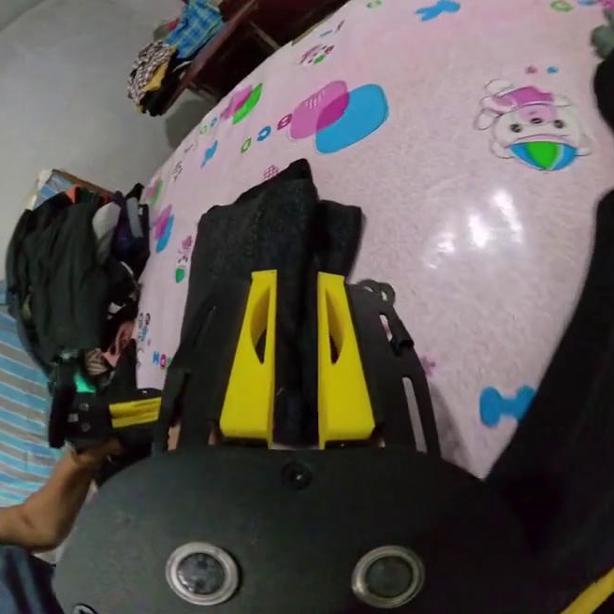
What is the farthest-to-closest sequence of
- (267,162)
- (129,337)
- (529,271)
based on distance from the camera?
(129,337), (267,162), (529,271)

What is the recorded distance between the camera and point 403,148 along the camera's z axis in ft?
1.01

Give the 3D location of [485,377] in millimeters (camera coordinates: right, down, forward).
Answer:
(169, 72, 217)

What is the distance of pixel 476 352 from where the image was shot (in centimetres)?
22.7

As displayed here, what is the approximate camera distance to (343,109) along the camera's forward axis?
396 millimetres

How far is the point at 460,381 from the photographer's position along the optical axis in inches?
9.12

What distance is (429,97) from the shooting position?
28.6cm

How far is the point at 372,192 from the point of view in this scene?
13.06 inches

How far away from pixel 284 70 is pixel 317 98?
11.66 inches

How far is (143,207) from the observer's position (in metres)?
1.13

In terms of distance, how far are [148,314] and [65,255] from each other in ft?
1.46

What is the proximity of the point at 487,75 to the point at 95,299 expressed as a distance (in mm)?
1200

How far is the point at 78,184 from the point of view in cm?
127.8

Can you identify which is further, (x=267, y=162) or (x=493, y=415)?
(x=267, y=162)

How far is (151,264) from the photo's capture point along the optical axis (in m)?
0.91

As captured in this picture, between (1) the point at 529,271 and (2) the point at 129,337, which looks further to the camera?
(2) the point at 129,337

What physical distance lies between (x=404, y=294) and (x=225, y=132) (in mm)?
805

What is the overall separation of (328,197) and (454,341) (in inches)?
10.70

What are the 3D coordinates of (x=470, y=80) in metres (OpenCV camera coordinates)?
(0.242, -0.309, 0.242)

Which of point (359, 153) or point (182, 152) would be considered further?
point (182, 152)

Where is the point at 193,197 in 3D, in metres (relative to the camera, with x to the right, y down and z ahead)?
(-0.369, -0.345, 0.752)

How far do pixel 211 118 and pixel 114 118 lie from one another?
2.24 metres

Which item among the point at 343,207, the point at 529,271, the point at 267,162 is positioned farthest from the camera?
the point at 267,162
